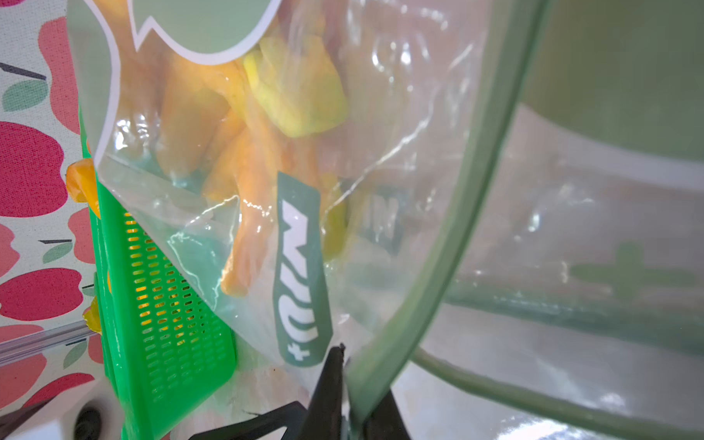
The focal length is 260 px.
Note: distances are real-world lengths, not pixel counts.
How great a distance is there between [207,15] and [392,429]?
0.160 meters

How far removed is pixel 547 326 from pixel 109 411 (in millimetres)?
199

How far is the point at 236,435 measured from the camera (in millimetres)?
162

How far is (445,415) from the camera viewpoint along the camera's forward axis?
0.429 ft

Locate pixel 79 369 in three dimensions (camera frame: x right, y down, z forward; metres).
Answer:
(-0.724, 0.370, 0.679)

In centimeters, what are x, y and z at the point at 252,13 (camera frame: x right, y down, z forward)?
(-4.3, -8.4, 11.1)

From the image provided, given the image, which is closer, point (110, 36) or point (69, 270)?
point (110, 36)

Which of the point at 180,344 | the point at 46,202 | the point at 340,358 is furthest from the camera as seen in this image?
the point at 46,202

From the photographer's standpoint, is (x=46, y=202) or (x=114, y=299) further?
(x=46, y=202)

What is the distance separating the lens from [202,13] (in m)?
0.115

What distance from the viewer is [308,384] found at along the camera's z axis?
0.200 metres

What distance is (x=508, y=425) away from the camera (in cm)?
11.2

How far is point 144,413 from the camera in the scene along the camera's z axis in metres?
0.223

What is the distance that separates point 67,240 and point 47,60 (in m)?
0.361

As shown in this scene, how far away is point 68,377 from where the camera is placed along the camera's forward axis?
2.158 ft

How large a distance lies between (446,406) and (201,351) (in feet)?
0.834

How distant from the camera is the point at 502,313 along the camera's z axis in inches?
3.94

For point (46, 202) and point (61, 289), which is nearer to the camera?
point (46, 202)

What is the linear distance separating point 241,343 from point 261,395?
5.6 cm

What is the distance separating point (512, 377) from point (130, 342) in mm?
281

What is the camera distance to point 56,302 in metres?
0.633

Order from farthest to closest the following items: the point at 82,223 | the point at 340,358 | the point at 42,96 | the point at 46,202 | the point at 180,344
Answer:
the point at 82,223 → the point at 46,202 → the point at 42,96 → the point at 180,344 → the point at 340,358

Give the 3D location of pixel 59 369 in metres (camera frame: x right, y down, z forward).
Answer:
(-0.758, 0.360, 0.661)
